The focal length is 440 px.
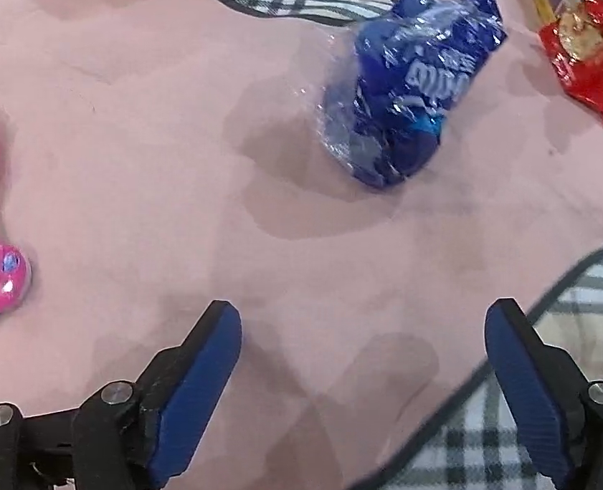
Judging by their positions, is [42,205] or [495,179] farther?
[495,179]

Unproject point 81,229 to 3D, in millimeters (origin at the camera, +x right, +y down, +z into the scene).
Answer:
(-74, -3, 135)

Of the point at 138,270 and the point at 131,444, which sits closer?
the point at 131,444

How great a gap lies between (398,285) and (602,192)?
12.7 centimetres

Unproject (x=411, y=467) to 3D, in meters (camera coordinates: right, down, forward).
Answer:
(0.029, 0.064, 0.111)

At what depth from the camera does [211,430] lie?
0.111 m

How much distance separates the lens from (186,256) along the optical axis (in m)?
0.136

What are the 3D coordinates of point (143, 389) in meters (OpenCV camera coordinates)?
(-0.032, 0.029, 0.082)

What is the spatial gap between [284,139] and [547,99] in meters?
0.159

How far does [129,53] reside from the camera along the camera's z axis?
0.182m

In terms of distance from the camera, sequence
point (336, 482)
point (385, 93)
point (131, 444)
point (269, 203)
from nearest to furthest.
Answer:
point (131, 444), point (336, 482), point (385, 93), point (269, 203)

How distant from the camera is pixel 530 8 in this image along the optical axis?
286 mm

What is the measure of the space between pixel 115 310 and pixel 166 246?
0.027 meters

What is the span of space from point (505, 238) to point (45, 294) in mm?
162

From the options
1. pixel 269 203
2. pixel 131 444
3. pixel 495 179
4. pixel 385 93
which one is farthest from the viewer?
pixel 495 179

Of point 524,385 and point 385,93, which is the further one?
point 385,93

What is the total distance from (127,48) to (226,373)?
0.519ft

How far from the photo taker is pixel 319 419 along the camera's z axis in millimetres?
116

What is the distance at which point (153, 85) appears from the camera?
173 mm

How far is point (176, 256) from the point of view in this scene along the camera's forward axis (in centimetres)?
13.6

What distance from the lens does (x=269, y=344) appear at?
0.126 meters

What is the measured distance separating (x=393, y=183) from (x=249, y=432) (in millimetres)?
99

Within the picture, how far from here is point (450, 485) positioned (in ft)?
0.355
